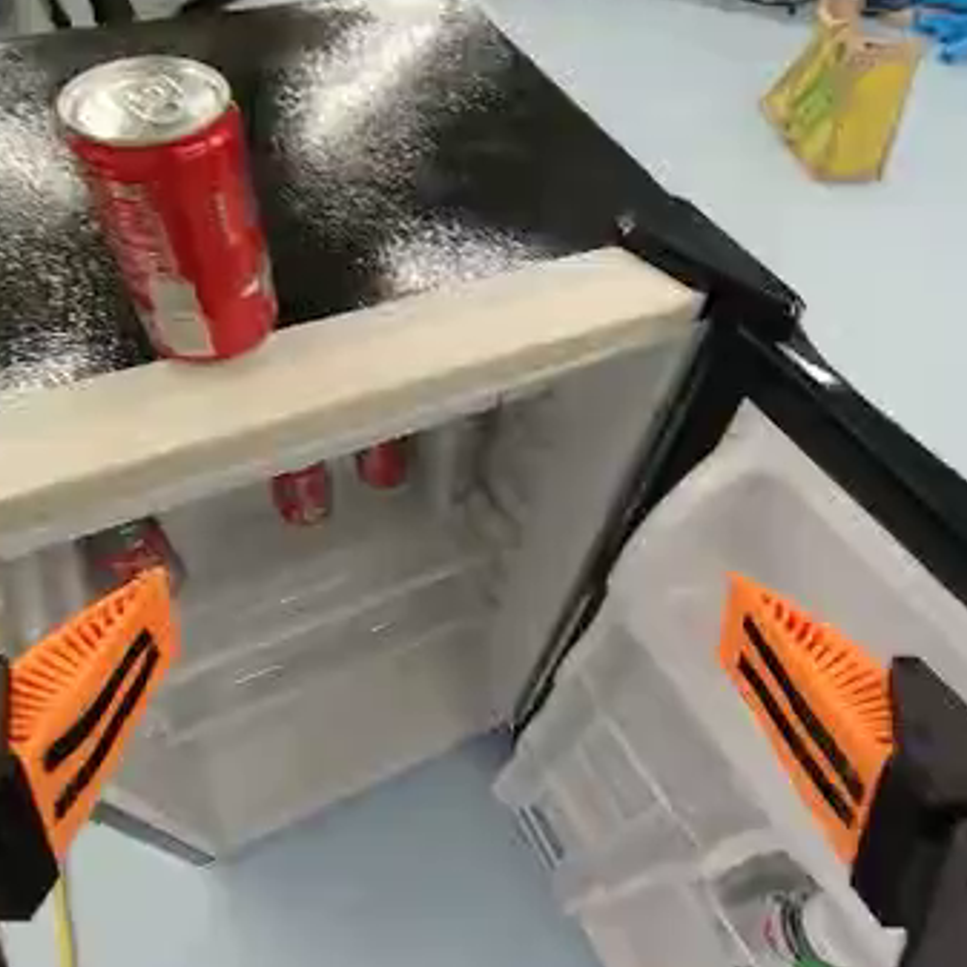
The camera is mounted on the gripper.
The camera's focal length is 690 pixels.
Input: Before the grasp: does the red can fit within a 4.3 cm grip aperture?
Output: No
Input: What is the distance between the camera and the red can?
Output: 24.6 cm
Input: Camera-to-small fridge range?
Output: 28.3 cm
